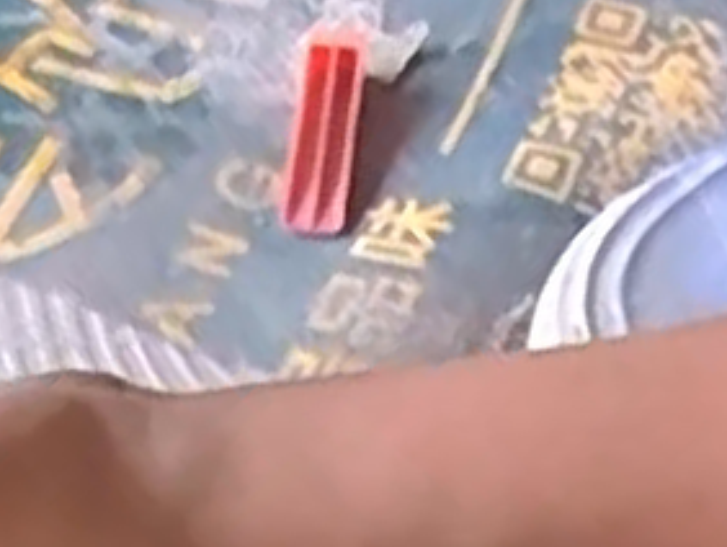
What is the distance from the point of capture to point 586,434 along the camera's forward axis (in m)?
0.295

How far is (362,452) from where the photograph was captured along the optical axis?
298 millimetres

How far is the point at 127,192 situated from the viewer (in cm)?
64.2

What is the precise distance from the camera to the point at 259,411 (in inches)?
12.09

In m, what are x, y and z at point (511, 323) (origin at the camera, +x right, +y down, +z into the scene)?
(0.050, 0.017, 0.602)

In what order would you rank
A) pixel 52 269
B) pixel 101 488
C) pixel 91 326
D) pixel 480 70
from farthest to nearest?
pixel 480 70
pixel 52 269
pixel 91 326
pixel 101 488

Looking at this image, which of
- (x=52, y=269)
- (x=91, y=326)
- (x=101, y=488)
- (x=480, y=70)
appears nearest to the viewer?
(x=101, y=488)

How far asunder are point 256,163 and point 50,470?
37.7 cm

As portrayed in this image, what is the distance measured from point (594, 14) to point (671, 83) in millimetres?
50

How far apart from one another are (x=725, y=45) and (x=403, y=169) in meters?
0.140

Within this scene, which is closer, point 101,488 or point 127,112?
point 101,488

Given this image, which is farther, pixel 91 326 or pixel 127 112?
pixel 127 112

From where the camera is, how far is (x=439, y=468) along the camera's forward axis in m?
0.294

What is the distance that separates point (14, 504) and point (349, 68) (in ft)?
1.350

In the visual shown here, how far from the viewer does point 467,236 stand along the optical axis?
24.57 inches

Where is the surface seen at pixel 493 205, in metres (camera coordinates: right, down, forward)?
(0.046, -0.024, 0.634)

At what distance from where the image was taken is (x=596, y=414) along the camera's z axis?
0.299 meters

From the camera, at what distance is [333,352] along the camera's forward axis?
0.596m

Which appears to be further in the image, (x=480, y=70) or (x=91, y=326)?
(x=480, y=70)

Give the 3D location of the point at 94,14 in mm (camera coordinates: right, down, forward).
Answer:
(-107, -103, 709)

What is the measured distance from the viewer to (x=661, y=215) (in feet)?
1.908

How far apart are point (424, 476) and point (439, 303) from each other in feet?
1.029
